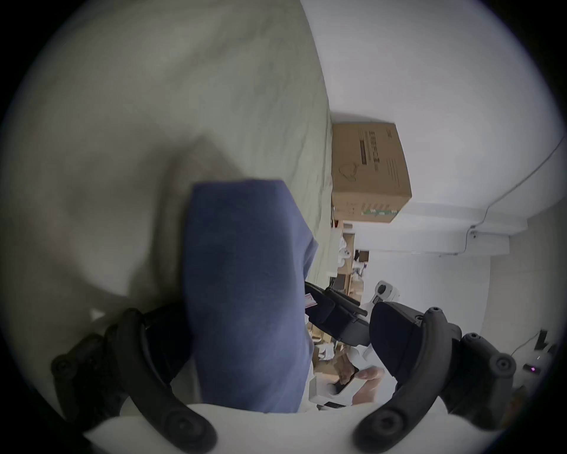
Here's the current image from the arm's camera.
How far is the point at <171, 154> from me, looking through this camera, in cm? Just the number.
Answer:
5.7
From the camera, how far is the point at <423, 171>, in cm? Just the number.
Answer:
127.8
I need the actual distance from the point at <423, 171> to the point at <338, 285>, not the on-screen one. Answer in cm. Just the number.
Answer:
185.6
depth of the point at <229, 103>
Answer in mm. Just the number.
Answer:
85
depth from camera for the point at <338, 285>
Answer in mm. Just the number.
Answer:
2285
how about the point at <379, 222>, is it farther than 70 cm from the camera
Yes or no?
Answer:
Yes.
